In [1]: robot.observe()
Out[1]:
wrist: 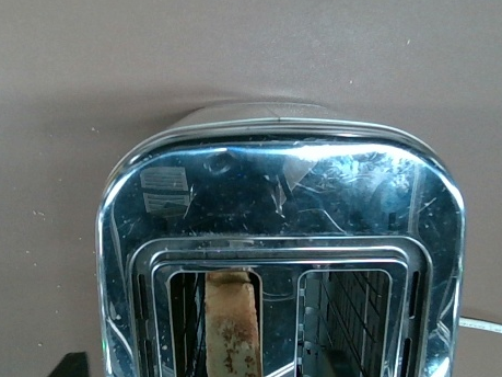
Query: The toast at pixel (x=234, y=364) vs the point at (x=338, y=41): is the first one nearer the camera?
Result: yes
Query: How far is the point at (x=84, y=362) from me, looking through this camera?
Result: 14.4 cm
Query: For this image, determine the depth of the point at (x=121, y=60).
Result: 32.1 cm
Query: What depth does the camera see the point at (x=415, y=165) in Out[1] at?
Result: 15.9 cm
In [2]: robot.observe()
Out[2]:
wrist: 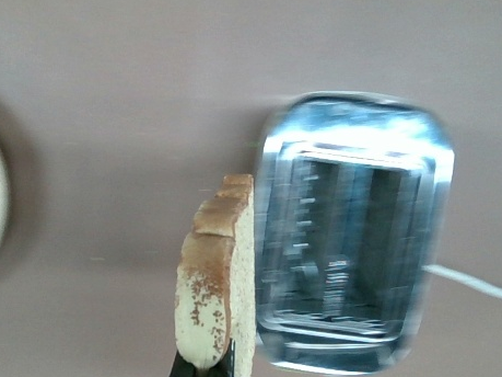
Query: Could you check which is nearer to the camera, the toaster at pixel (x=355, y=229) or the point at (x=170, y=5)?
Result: the toaster at pixel (x=355, y=229)
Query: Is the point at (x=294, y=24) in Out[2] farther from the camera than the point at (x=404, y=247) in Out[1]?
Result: yes
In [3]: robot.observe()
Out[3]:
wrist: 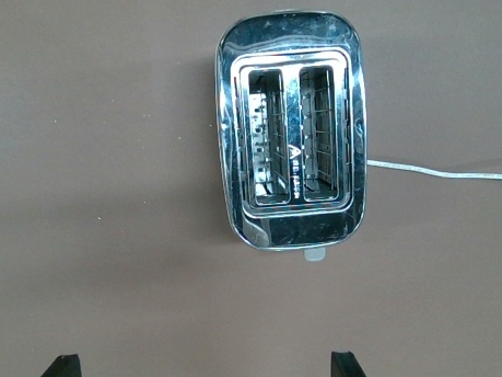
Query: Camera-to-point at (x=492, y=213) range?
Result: 65.6 cm
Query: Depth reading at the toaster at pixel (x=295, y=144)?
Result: 44.8 cm
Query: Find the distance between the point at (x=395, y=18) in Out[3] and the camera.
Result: 61.0 cm
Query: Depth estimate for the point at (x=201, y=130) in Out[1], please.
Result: 16.3 cm
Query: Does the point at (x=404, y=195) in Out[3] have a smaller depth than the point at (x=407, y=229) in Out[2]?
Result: no
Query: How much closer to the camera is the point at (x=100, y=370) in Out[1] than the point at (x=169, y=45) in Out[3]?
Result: 21.8 cm
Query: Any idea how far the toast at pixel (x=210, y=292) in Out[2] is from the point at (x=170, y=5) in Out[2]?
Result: 46.1 cm
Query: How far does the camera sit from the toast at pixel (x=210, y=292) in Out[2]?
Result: 13.3 cm
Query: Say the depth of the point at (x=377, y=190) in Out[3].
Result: 64.4 cm
